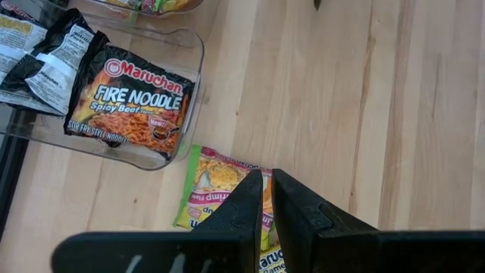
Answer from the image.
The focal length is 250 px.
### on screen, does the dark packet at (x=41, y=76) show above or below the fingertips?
above

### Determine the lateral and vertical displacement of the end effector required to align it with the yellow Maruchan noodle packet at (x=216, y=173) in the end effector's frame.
1.9 inches to the left; 4.1 inches down

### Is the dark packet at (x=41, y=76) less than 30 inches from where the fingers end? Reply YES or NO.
YES

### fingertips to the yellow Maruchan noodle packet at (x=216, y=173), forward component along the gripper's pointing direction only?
8.0 inches

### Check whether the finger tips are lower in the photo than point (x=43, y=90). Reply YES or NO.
YES

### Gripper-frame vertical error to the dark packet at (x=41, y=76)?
1.1 inches up

